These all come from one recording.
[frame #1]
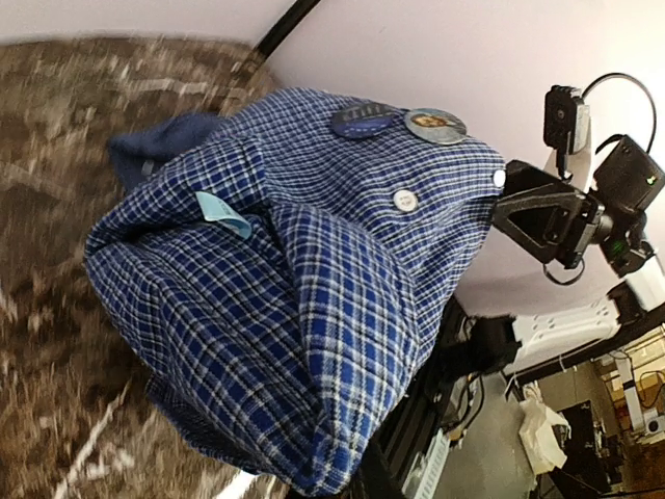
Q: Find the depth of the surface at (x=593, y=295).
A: ~61.1 cm
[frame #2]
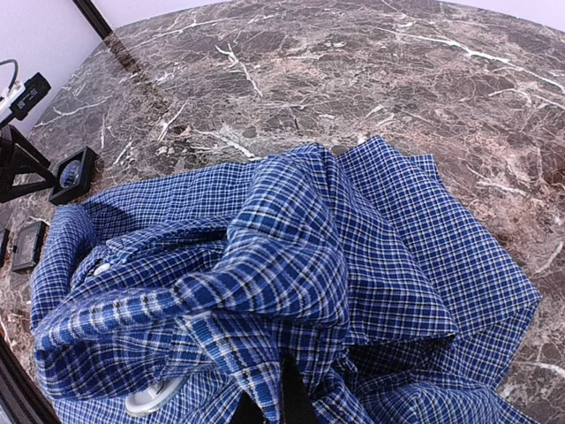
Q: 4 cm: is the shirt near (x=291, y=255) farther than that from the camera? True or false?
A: true
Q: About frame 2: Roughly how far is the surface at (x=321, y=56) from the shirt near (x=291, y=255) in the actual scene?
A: ~32.1 cm
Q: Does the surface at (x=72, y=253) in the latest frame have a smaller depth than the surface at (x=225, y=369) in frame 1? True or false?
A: false
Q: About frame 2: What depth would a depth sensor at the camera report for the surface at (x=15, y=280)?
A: ~32.2 cm
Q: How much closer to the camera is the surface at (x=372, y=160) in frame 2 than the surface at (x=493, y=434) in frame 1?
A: 37.9 cm
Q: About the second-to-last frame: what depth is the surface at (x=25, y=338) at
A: ~21.0 cm
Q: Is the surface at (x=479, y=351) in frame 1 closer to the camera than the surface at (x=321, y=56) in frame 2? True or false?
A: false
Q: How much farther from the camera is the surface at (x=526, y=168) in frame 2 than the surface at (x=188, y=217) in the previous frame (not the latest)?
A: 5.4 cm
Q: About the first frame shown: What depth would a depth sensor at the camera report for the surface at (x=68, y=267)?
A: ~26.3 cm
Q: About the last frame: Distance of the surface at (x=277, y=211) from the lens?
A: ~11.2 cm
